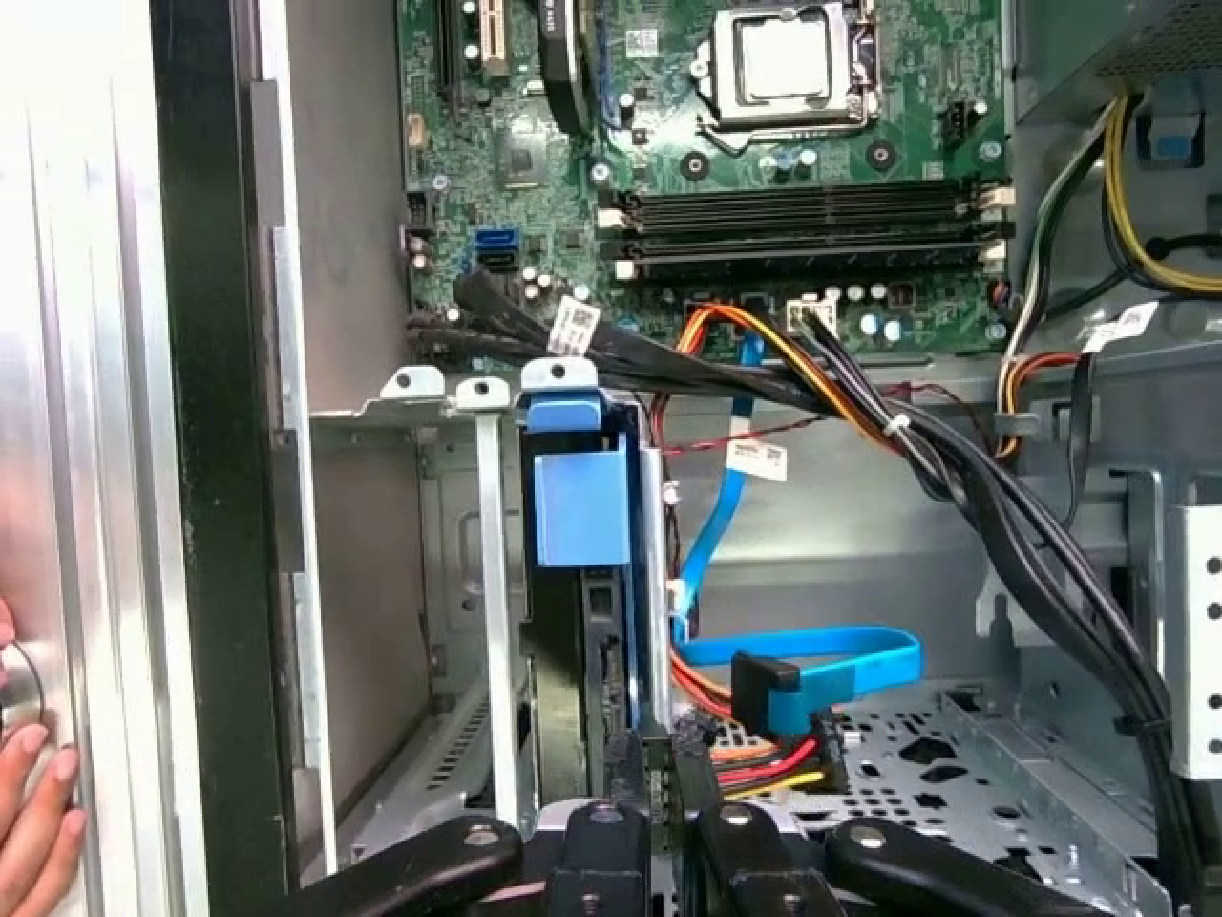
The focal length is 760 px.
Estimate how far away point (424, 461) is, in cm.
33.2
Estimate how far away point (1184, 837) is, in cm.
18.5
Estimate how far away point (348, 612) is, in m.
0.240
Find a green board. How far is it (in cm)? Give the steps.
Location: (503, 161)
Edges: (405, 170), (1005, 170)
Apparent size = 1005 - 405 = 600 px
True size ≈ 24.3 cm
Distance from the camera = focal length · true size / apparent size = 760 · 24.3 / 600 = 30.8 cm
